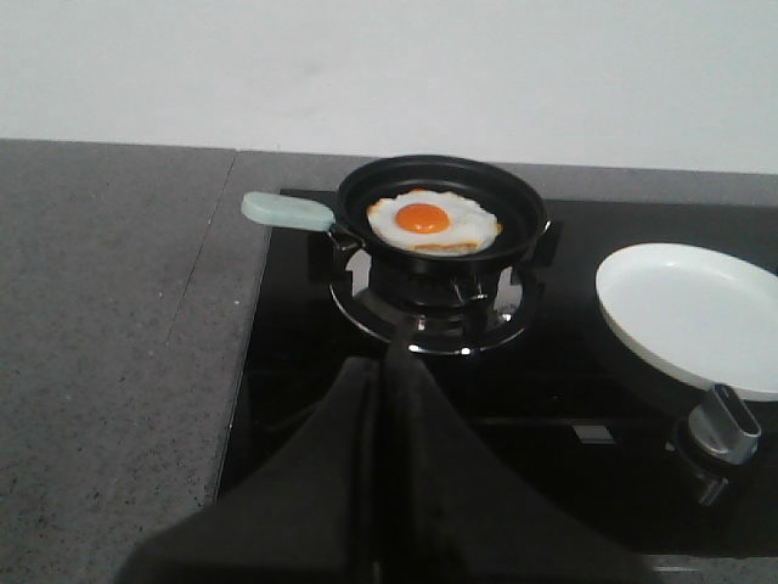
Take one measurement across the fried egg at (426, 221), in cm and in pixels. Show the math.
Physical span: about 10.6 cm
Edges: (368, 217), (501, 228)
Apparent span = sqrt((501 - 368)^2 + (228 - 217)^2) = 133 px
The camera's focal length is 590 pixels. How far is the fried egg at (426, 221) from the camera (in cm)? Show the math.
Distance from the camera = focal length * physical span / apparent span = 590 * 10.6 / 133 = 47.0 cm
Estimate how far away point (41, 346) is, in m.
0.431
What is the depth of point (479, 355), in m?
0.449
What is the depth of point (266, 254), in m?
0.540
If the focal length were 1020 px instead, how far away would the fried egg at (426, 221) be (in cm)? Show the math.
Distance from the camera = focal length * physical span / apparent span = 1020 * 10.6 / 133 = 81.3 cm
